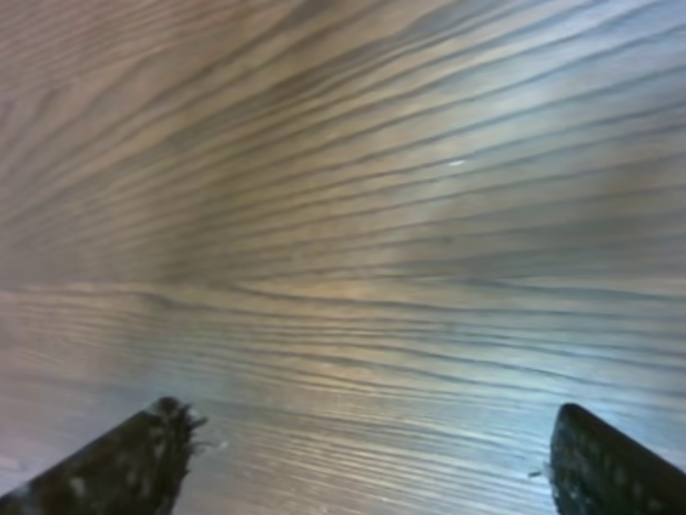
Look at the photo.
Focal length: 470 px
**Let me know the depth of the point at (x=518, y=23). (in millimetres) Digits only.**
152

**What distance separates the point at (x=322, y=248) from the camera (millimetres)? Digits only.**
215

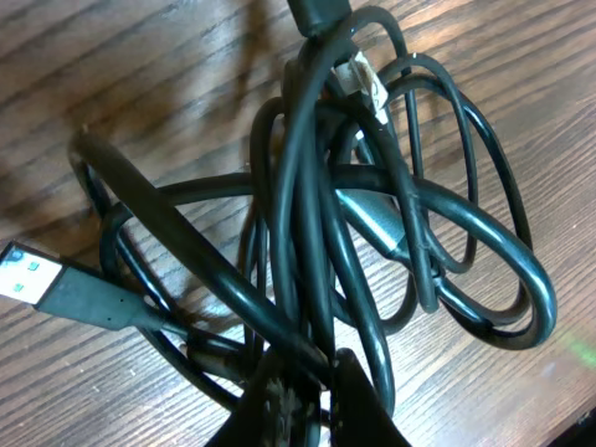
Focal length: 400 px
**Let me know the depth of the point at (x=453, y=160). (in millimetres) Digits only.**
165

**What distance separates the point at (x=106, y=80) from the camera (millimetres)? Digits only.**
109

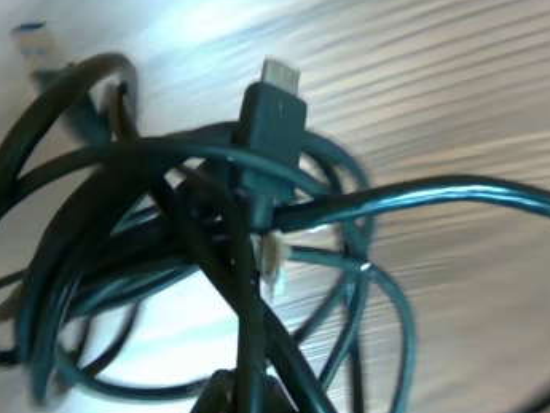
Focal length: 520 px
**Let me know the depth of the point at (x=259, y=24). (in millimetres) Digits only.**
258

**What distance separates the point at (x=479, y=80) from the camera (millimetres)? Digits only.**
296

